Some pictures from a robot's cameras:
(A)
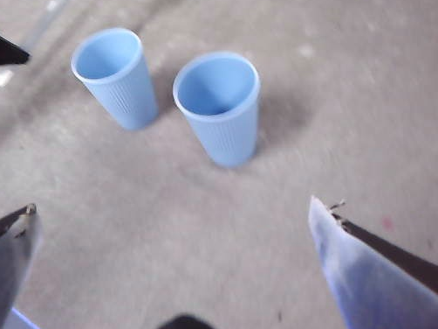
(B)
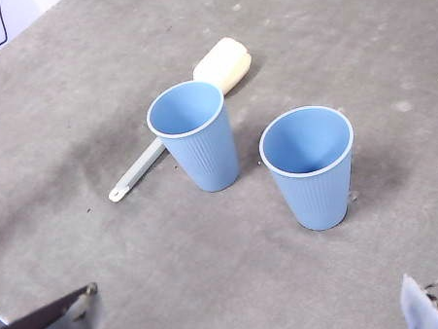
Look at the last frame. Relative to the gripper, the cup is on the right.
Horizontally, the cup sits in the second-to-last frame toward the left.
